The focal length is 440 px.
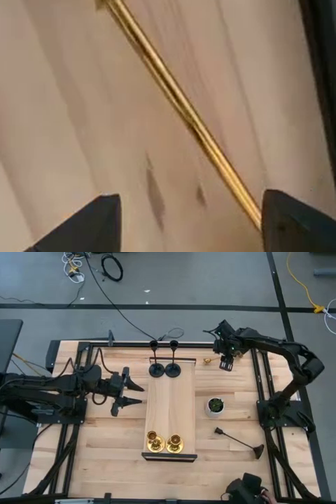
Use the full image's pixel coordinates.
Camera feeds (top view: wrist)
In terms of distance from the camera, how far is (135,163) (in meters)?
0.18

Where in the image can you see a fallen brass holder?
[132,38]

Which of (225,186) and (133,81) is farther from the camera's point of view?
(225,186)

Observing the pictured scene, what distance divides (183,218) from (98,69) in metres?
0.07

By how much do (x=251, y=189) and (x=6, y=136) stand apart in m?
0.11

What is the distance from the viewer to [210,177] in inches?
7.49

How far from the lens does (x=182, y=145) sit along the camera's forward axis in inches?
7.20

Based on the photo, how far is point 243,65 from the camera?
183 millimetres

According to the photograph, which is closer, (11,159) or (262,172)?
(11,159)

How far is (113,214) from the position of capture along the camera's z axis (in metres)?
0.09

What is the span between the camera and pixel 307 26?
0.613 ft

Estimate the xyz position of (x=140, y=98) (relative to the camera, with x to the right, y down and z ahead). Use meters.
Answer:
(-0.011, -0.011, 0.173)

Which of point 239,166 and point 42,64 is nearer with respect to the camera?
point 42,64

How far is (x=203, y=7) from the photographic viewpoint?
0.17m

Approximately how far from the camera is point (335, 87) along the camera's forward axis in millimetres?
190

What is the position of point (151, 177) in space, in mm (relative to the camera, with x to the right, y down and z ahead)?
(-7, 21, 183)

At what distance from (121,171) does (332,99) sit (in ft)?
0.32

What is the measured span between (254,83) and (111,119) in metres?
0.06
